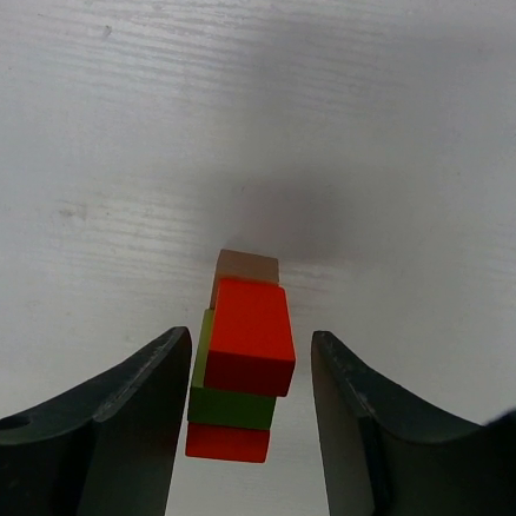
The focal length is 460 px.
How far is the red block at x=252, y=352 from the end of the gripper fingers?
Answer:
About 21 mm.
